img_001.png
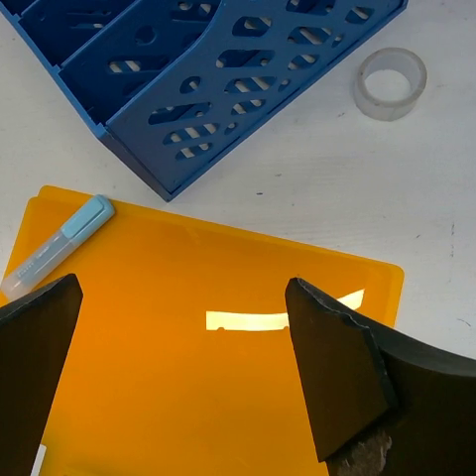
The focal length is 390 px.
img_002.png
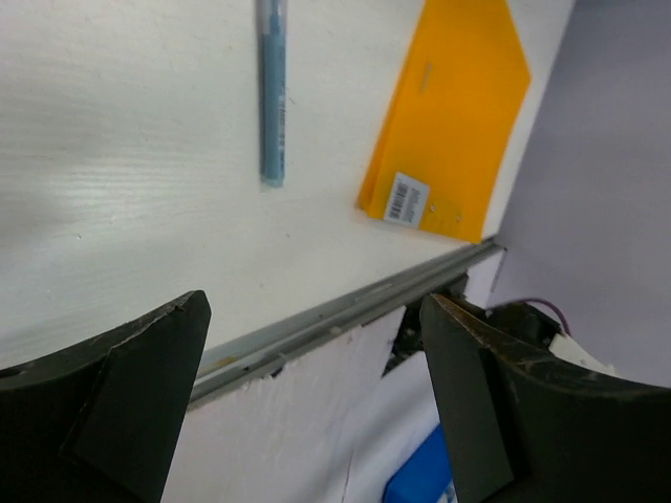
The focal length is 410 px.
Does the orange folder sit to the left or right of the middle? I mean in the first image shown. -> left
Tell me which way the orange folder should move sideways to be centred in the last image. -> left
